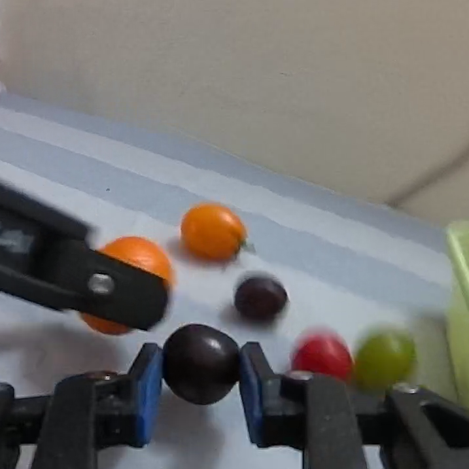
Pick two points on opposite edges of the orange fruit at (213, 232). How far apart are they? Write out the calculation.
Physical size ~ 3.6 cm
Endpoints: (181, 221), (245, 243)
Size in pixels = sqrt((245 - 181)**2 + (243 - 221)**2) = 68 px
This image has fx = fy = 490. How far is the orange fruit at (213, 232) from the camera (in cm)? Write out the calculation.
Distance from the camera = focal length * physical size / size in pixels = 490 * 3.6 / 68 = 25.9 cm
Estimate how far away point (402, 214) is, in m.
0.405
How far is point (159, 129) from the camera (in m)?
0.441
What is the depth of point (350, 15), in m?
0.359
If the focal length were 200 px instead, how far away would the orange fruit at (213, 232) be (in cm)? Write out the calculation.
Distance from the camera = focal length * physical size / size in pixels = 200 * 3.6 / 68 = 10.6 cm
